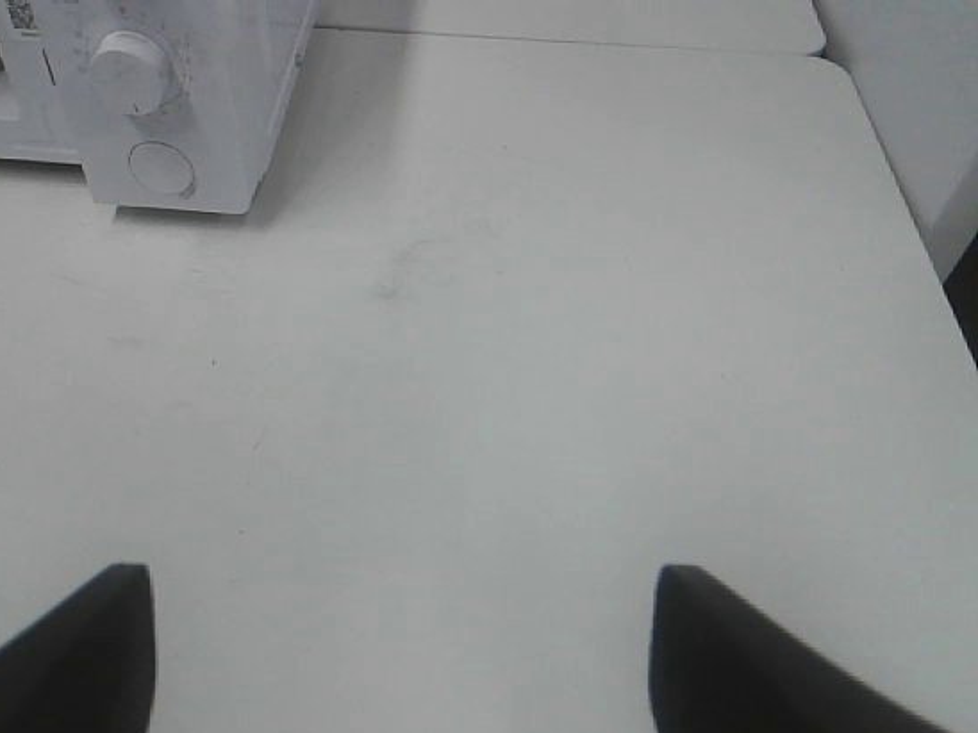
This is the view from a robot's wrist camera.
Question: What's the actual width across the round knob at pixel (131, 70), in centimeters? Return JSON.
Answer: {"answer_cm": 4.0}

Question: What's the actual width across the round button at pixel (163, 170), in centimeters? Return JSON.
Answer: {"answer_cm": 3.5}

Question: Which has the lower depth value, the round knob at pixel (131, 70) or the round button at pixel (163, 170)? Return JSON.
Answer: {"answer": "round knob"}

